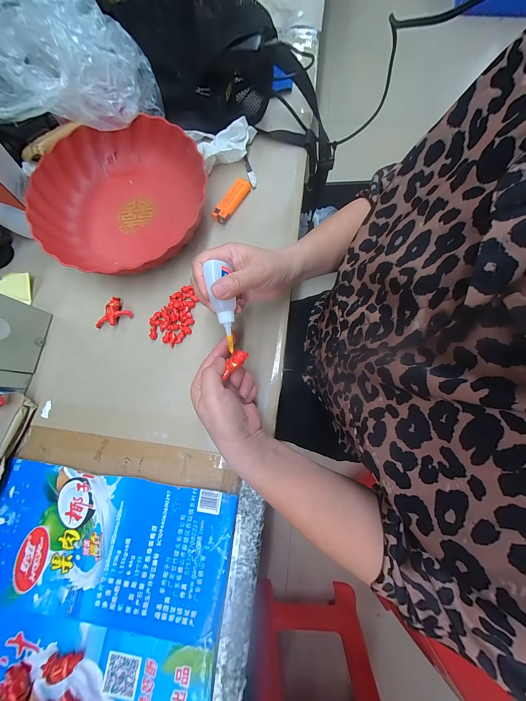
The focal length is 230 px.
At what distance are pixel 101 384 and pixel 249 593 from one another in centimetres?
30.4

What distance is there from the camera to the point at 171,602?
0.24 m

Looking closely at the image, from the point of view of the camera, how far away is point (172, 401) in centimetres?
29.5

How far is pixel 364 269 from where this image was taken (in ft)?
0.74

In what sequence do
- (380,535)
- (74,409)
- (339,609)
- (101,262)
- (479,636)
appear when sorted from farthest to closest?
(339,609), (101,262), (74,409), (380,535), (479,636)

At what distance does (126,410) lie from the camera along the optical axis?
0.962 ft

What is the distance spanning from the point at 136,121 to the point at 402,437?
0.52 metres

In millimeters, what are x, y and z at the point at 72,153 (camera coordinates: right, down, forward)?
(-290, -300, 347)

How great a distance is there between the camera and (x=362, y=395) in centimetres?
21.6

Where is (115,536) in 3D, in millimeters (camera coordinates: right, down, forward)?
(-169, 213, 261)

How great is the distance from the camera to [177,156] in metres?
0.35

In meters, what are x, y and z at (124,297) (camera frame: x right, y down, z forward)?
(-0.200, -0.077, 0.329)

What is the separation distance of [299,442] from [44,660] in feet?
1.29

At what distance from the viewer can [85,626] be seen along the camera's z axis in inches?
9.58

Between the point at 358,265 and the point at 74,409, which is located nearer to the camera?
the point at 358,265

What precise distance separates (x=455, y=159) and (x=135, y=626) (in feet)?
1.74

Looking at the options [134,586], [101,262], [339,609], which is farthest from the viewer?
[339,609]

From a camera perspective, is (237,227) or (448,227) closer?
(448,227)

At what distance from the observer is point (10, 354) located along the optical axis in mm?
286

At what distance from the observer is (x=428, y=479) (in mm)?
166

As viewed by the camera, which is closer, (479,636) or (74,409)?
(479,636)

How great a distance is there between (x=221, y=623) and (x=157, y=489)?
15.5 cm

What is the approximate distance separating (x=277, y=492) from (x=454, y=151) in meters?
0.33
